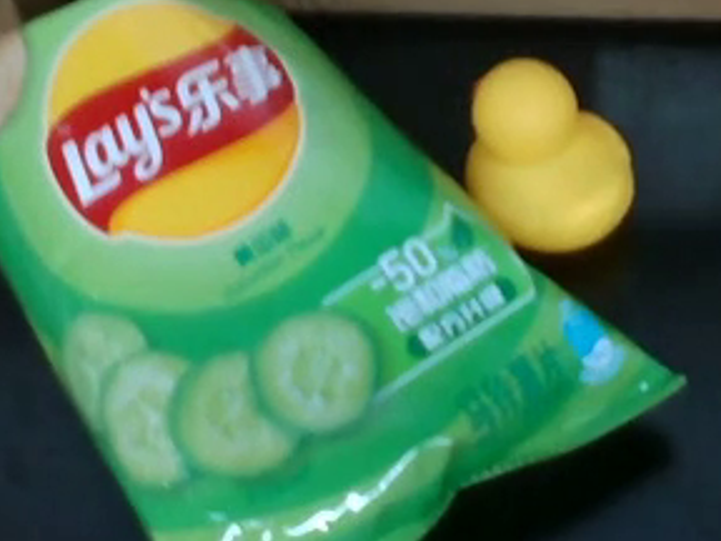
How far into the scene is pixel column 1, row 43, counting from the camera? Roughly 393 millimeters.
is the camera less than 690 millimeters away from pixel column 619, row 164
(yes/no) Yes.
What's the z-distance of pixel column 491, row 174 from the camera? Estimated at 424 millimeters.
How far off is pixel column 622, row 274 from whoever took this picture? 423 millimeters from the camera.
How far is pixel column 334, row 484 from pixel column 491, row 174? I get 111 millimeters.
